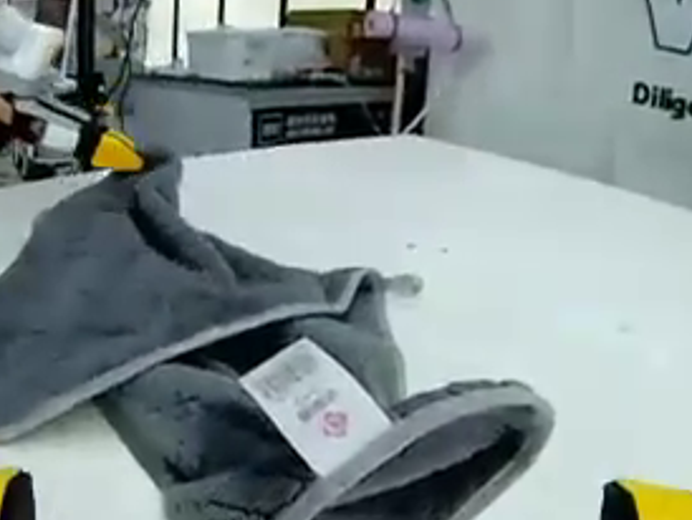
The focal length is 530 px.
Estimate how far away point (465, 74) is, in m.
2.680
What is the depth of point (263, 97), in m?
2.323
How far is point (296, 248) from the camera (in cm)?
51.8
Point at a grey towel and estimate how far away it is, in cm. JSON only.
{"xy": [132, 311], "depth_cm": 29.2}
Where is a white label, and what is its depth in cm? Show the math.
Pixel: (301, 387)
Endpoints: (282, 430), (350, 374)
Span in pixels = √((350 − 282)² + (430 − 374)²) = 88 px
Real span ≈ 2.7 cm
Distance from the camera = focal length × real span / span in pixels = 530 × 2.7 / 88 = 16.3 cm
